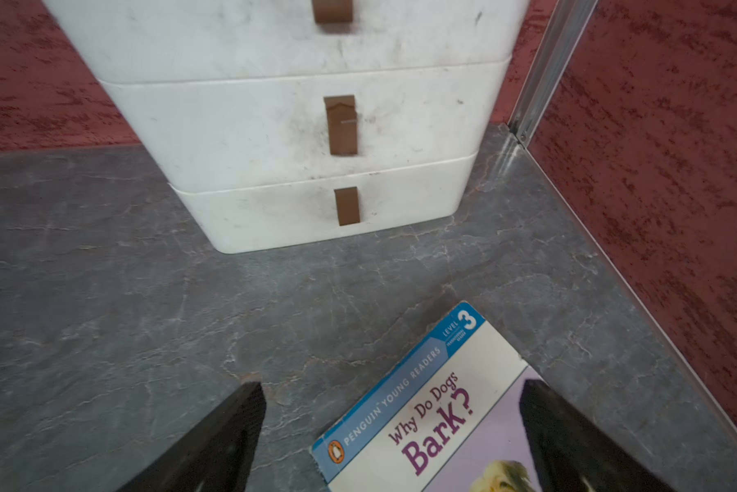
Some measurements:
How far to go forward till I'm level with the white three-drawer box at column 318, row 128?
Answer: 147 mm.
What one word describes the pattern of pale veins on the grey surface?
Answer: Marbled
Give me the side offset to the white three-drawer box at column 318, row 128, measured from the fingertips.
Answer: 52 mm to the left.
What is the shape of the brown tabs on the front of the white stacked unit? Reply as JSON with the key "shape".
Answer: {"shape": "rectangle"}
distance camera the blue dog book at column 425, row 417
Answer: 192 mm.
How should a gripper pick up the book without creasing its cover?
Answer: Grip it gently by an edge
